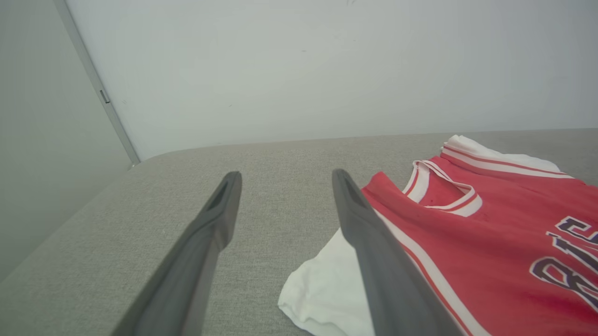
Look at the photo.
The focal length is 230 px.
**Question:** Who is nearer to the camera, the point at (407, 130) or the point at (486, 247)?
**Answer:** The point at (486, 247)

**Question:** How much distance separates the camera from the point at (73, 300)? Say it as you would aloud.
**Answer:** Twenty-one centimetres

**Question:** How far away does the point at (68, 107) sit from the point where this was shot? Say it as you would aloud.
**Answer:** Fifty-two centimetres

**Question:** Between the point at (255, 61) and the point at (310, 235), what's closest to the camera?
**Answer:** The point at (310, 235)

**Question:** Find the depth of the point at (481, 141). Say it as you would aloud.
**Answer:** Forty centimetres

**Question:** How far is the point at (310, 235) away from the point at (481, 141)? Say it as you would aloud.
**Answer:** Thirty-seven centimetres

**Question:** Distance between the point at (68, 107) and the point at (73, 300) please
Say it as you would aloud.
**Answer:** Fifty-two centimetres

